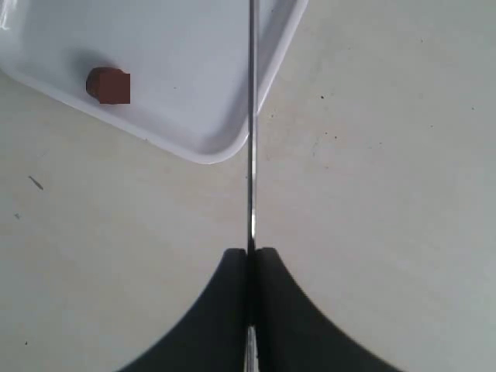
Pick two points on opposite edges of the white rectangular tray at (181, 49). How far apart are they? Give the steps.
Actual size: about 15.9 cm
Edges: (19, 81), (246, 81)
Apparent size = 246 - 19 = 227 px
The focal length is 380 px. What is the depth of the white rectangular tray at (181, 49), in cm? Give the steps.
Distance = focal length * actual size / apparent size = 380 * 15.9 / 227 = 26.6 cm
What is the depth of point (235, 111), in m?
0.252
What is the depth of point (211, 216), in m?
0.271
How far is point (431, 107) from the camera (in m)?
0.237
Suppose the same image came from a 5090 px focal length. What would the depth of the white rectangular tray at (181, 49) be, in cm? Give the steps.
Distance = focal length * actual size / apparent size = 5090 * 15.9 / 227 = 356.5 cm
